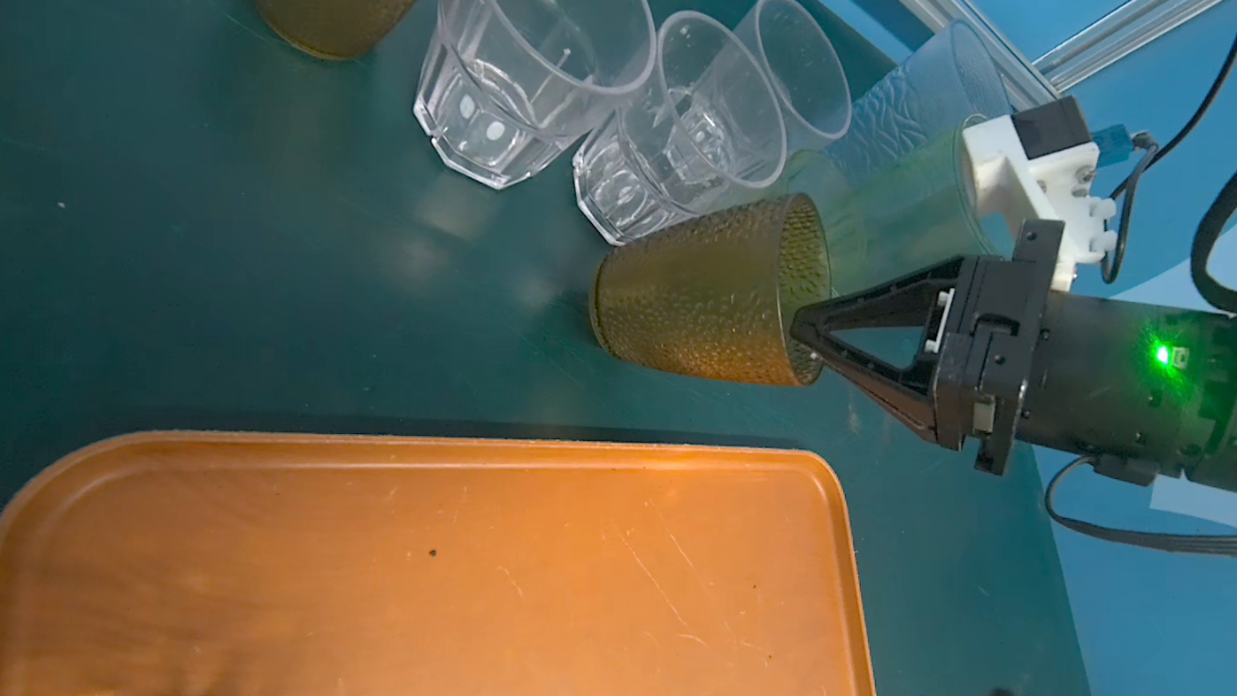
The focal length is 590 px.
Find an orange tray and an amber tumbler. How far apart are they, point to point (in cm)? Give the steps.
Orange tray: pixel (581, 616), depth ≈ 26.1 cm
Amber tumbler: pixel (699, 295), depth ≈ 25.8 cm
Difference across the image ≈ 14.0 cm
Depth difference = 26.1 − 25.8 = 0.3 cm
Total distance = √(difference across the image² + depth difference²) = √(14.0² + 0.3²) = 14.0 cm
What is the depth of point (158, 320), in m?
0.195
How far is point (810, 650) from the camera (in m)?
0.347
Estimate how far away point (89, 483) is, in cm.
17.3
